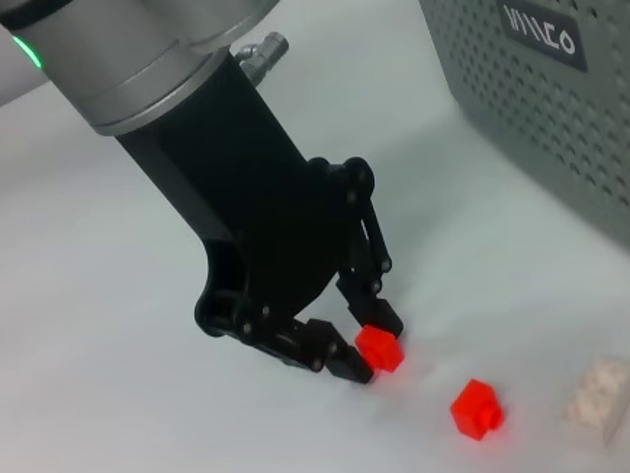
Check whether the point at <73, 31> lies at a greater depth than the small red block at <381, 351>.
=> no
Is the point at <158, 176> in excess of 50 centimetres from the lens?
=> no
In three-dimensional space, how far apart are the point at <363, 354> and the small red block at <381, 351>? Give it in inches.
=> 0.3 inches
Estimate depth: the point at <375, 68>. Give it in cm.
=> 55.7 centimetres
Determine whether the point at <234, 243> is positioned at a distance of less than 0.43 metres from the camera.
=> yes
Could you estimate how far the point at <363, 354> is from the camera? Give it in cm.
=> 36.9 centimetres
